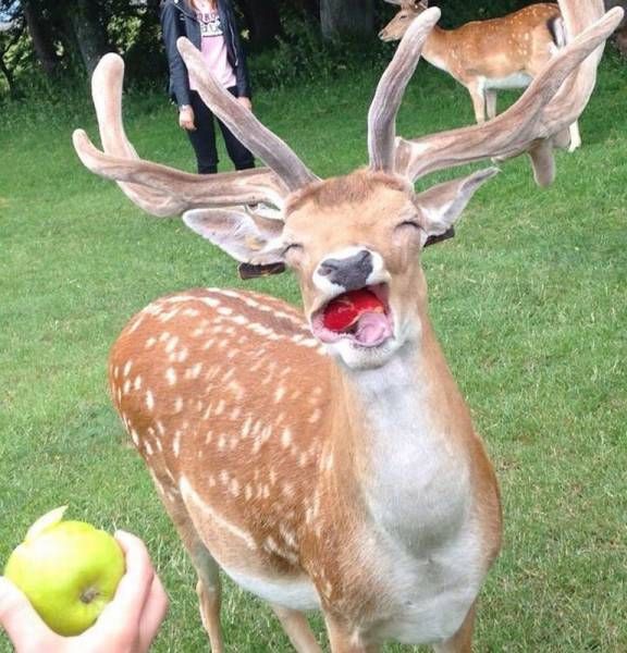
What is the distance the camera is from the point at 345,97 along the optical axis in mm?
15656

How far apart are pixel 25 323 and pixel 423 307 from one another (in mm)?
5753

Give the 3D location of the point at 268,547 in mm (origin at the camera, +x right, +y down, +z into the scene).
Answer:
(-129, 630, 3277)

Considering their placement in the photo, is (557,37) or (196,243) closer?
(196,243)

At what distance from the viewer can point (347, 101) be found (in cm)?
1538

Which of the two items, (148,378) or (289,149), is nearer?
(289,149)

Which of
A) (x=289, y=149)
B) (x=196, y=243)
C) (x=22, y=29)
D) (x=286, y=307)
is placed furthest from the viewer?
(x=22, y=29)

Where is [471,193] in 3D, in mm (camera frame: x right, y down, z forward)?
(393, -331, 2855)

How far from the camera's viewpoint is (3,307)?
8.48 metres

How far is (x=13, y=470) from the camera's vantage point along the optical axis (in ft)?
18.0

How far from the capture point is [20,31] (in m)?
24.7

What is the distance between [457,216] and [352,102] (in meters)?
12.7

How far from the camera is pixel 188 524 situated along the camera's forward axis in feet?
12.7

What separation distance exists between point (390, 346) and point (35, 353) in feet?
17.0

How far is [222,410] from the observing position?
349 cm

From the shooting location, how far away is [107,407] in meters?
6.03

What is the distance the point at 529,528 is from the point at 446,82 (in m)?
11.4

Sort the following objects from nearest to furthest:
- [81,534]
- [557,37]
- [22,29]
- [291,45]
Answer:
[81,534] → [557,37] → [291,45] → [22,29]

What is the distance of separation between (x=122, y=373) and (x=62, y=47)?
19.6m

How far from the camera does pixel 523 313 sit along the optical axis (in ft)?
20.4

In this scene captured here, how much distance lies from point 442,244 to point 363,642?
5.23 metres

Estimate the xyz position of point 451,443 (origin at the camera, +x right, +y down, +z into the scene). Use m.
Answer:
(0.32, 0.27, 2.66)

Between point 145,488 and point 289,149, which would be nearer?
point 289,149
